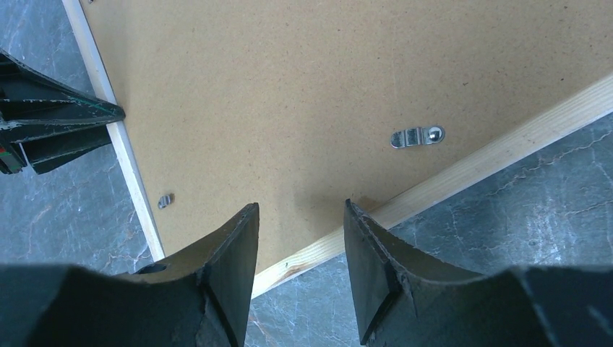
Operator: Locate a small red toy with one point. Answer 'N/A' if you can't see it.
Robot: N/A
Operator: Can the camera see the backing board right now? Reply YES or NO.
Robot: YES
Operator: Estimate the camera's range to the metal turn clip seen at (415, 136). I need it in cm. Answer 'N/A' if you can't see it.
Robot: 14.6 cm
